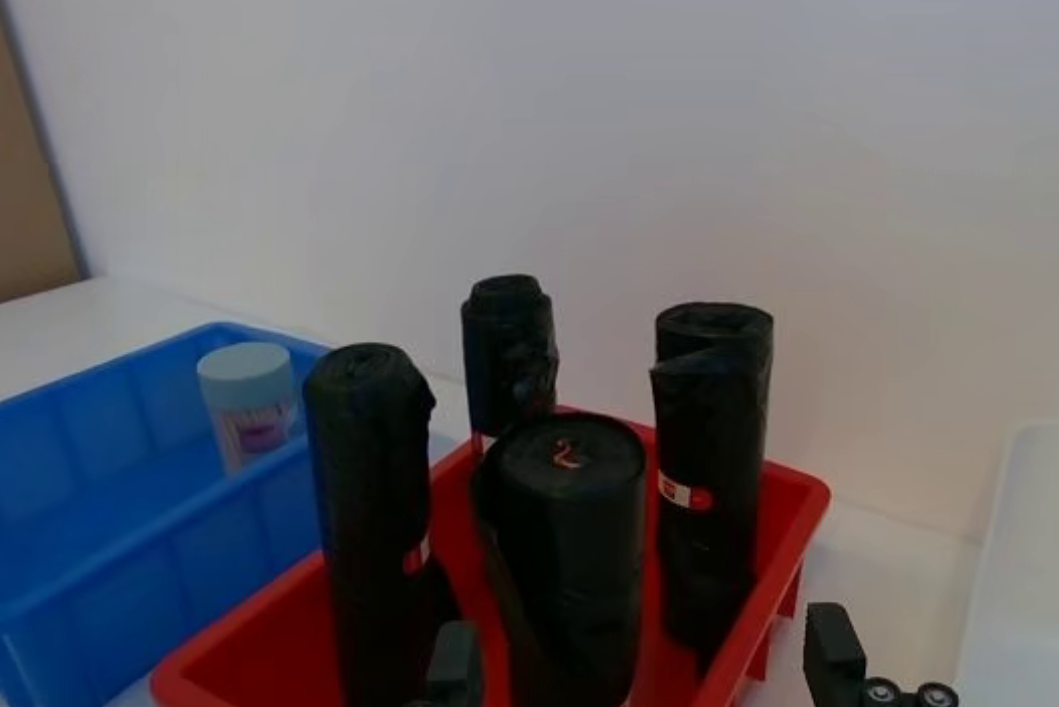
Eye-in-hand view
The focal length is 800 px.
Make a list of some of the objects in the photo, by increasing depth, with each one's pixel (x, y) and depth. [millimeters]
black plastic bag roll: [709, 377]; 302 mm
black plastic bag roll: [512, 359]; 339 mm
small jar: [248, 393]; 438 mm

